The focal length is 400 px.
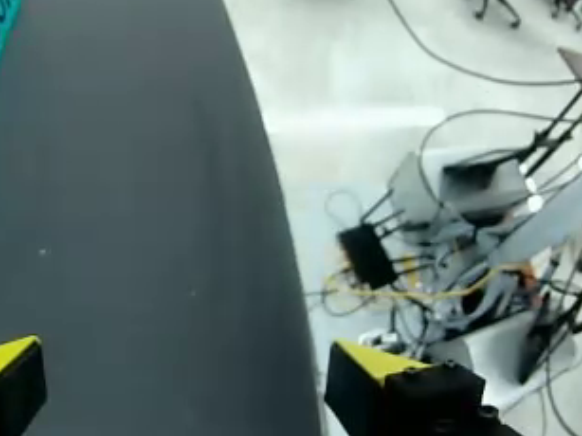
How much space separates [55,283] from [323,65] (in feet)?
5.264

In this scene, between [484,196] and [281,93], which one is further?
[281,93]

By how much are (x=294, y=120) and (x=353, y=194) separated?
430mm

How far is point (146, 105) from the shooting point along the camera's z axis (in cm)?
48.9

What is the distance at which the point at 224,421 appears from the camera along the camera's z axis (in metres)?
0.342

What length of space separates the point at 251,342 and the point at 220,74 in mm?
367

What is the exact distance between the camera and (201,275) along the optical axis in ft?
1.319

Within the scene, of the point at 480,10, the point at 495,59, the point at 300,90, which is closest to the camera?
the point at 300,90

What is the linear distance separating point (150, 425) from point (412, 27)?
2299 mm

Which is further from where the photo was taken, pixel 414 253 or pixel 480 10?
pixel 480 10

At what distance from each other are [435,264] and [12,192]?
3.663 feet

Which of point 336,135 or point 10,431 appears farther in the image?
point 336,135

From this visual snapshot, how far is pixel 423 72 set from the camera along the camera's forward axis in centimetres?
185.8

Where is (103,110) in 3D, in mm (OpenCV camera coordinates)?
(-243, -142, 472)

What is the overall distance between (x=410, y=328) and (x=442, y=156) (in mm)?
497

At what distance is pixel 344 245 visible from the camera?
1157 millimetres

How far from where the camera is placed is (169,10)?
0.596 metres

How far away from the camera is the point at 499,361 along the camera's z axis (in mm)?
886

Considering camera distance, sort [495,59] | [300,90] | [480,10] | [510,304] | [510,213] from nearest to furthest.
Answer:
[510,304]
[510,213]
[300,90]
[495,59]
[480,10]

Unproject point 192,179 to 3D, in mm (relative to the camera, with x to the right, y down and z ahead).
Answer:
(-113, -45, 451)

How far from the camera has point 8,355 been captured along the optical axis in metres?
0.078

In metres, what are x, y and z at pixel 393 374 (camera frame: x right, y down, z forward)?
(0.025, 0.036, 0.086)

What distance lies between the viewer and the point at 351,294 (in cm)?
111.1
